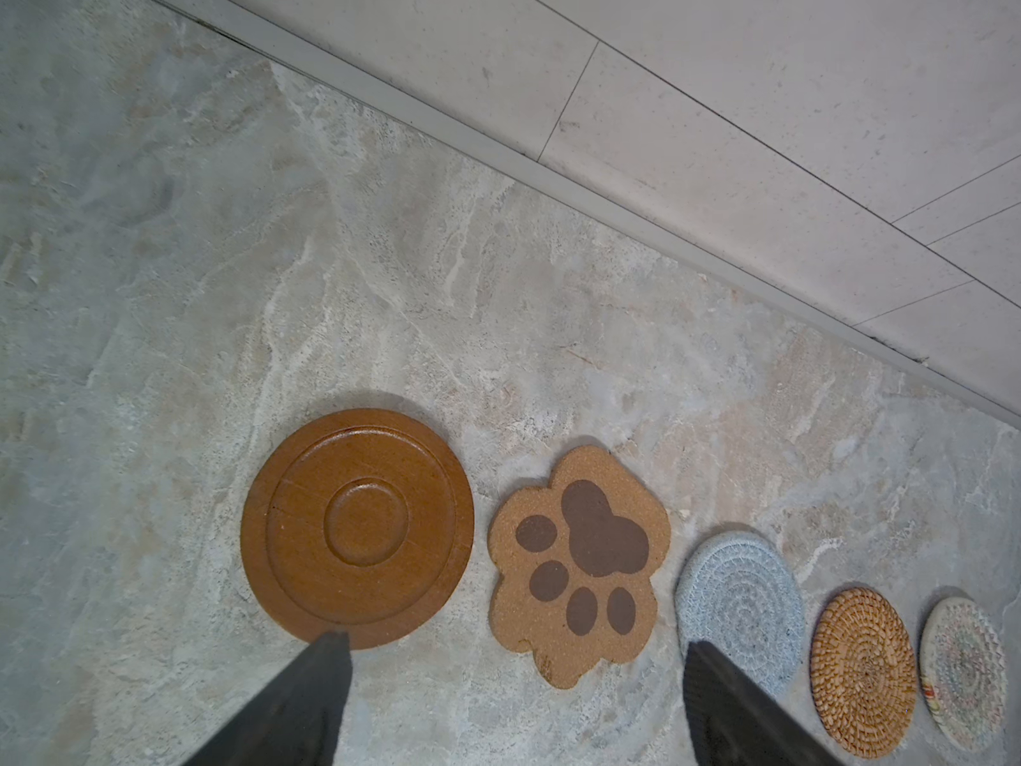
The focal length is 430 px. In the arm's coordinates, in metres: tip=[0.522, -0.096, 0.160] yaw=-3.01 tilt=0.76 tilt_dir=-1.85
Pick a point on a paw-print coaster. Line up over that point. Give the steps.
Paw-print coaster: at (578, 563)
Spot straight below the gripper: (427, 563)
Offset right in the picture ≈ 0.088 m
Offset up in the picture ≈ -0.006 m
Picture right, in the arm's axes = (cos(yaw), sin(yaw)) = (cos(-3.01), sin(-3.01)) = (-0.991, -0.131)
Picture up, in the arm's axes = (-sin(yaw), cos(yaw)) = (0.131, -0.991)
Move = offset right × picture right + offset up × picture up = 0.088 × (-0.991, -0.131) + (-0.006) × (0.131, -0.991) = (-0.088, -0.006) m
Target = tip + move = (0.522, -0.096) + (-0.088, -0.006) = (0.434, -0.102) m
Distance to move = √((-0.088)² + (-0.006)²) = 0.088 m
Lined up before the move (within 0.02 m)? 0.088 ≥ 0.02, so no
